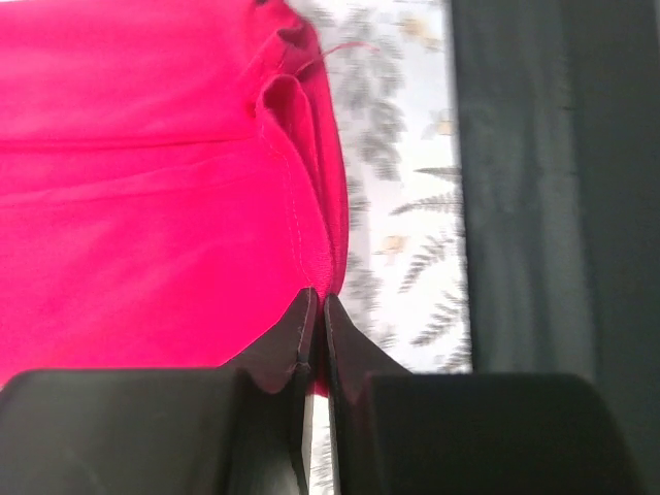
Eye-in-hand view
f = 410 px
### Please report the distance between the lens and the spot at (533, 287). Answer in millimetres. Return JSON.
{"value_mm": 220}

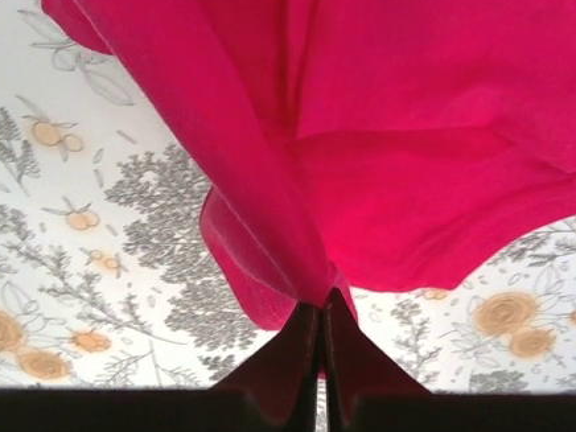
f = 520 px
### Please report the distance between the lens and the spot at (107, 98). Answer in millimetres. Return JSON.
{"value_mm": 217}

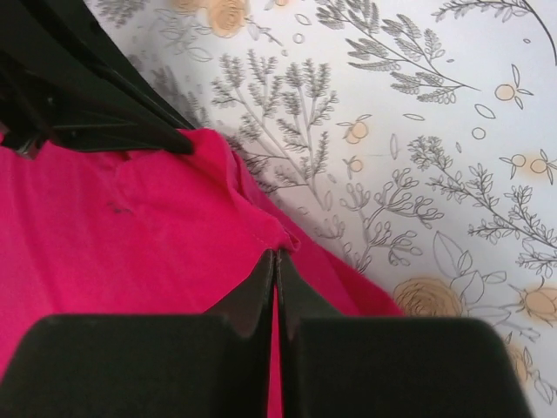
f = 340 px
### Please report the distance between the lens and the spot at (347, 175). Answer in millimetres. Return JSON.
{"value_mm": 199}

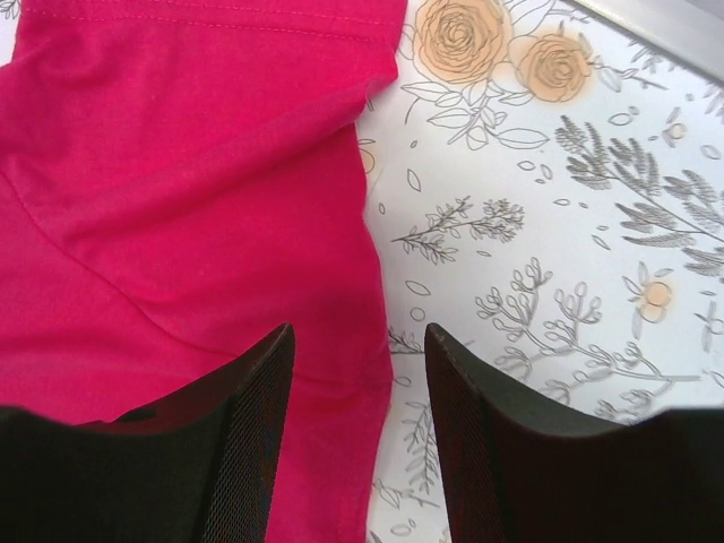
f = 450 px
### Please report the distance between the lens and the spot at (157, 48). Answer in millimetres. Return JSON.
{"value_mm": 178}

